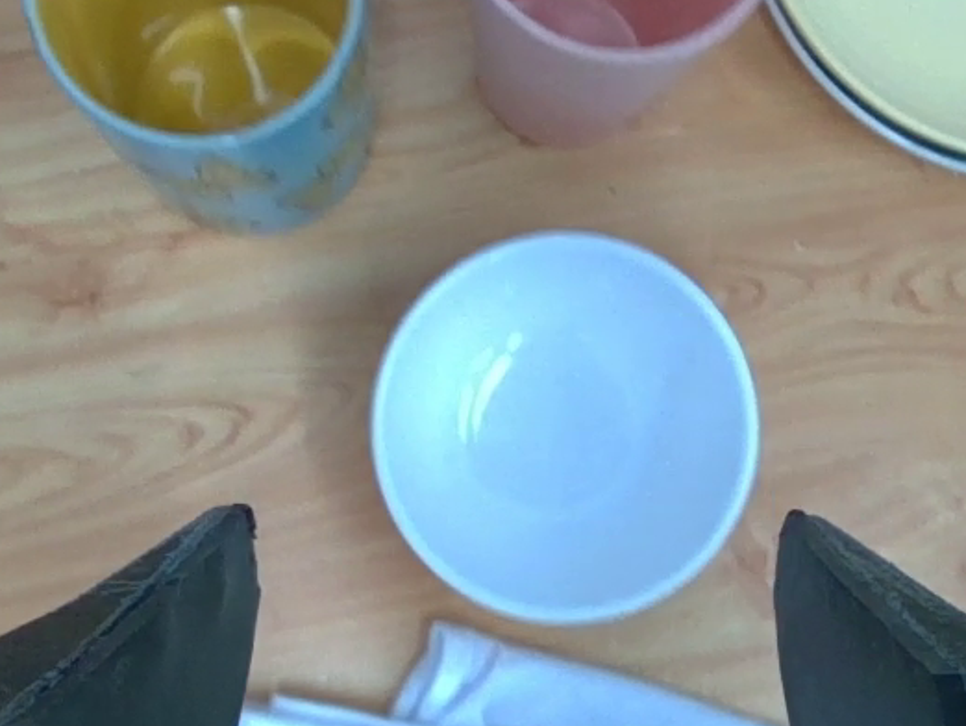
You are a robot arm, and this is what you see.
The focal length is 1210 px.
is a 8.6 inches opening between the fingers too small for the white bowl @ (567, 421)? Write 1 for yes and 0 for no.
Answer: 0
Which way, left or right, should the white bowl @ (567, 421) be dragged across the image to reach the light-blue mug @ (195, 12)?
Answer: left
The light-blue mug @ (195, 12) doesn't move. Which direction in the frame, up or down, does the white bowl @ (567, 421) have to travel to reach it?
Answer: up
